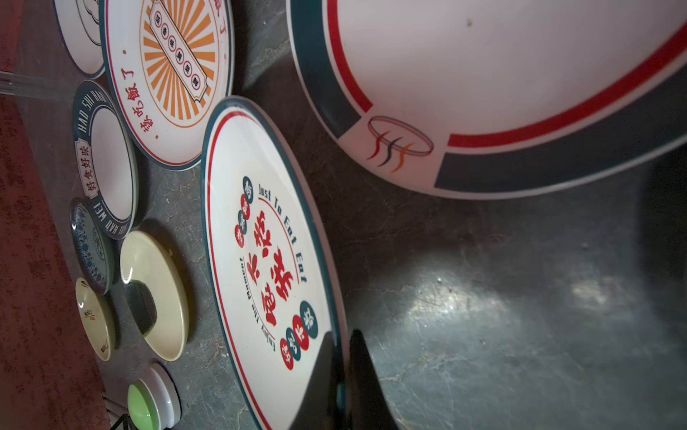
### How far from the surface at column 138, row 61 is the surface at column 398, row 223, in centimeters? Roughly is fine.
Approximately 28 cm.

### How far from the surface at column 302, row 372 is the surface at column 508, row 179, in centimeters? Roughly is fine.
Approximately 13 cm.

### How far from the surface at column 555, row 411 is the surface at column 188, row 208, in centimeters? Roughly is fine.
Approximately 31 cm.

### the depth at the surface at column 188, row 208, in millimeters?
Approximately 249 mm.

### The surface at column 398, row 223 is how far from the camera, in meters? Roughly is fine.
Approximately 0.14 m.

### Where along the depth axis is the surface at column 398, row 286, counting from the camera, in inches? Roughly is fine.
Approximately 6 in.

